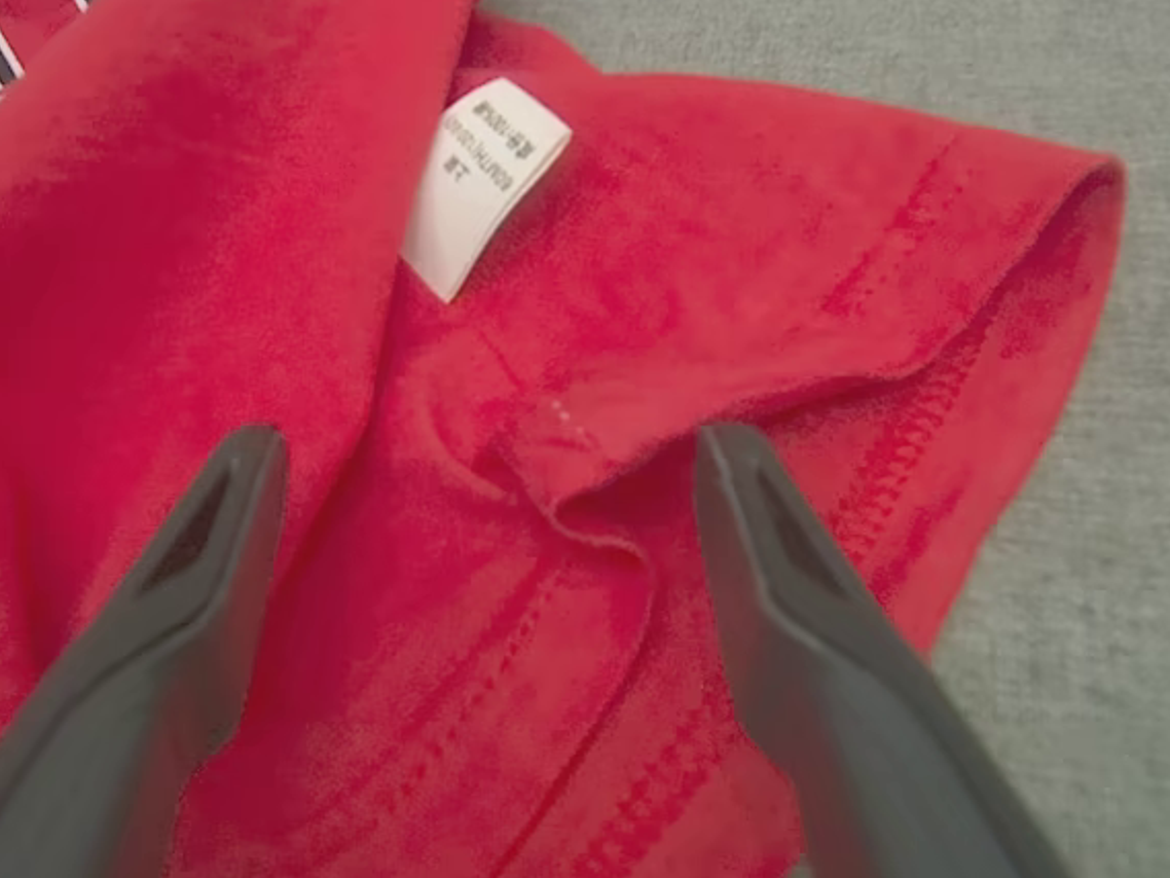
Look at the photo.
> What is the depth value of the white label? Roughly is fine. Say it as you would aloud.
One hundred forty-three millimetres.
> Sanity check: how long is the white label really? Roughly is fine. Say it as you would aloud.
Thirty millimetres.
